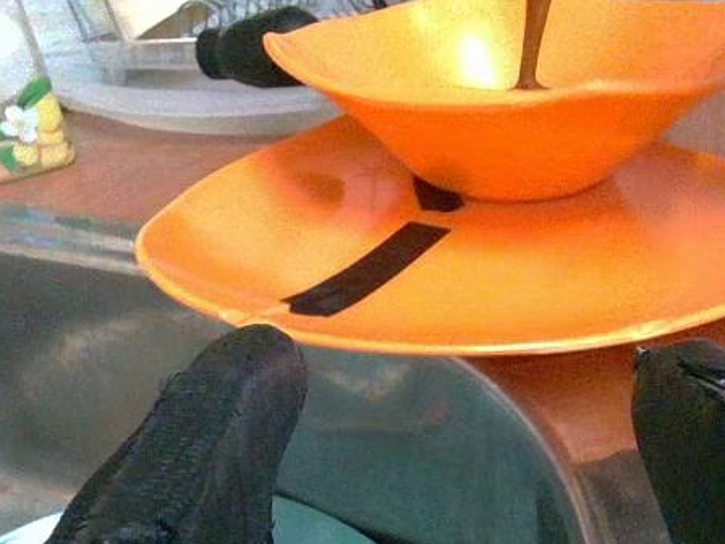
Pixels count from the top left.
Operator: Please report the distance between the lens and the spot at (468, 253). A rough figure will do.
Robot: 0.23 m or so.
Operator: The spot at (220, 31) nearer to the lens than the spot at (350, 44)?
Robot: No
Operator: Distance from the spot at (206, 59) to the spot at (25, 269)? A rough figure will do.
Robot: 0.18 m or so.
Operator: I'd like to know which is nearer the camera: the spot at (206, 59) or the spot at (25, 269).
Robot: Looks like the spot at (25, 269).
Operator: Which of the spot at (329, 31) and the spot at (146, 449) is the camera farther from?
Robot: That would be the spot at (329, 31).
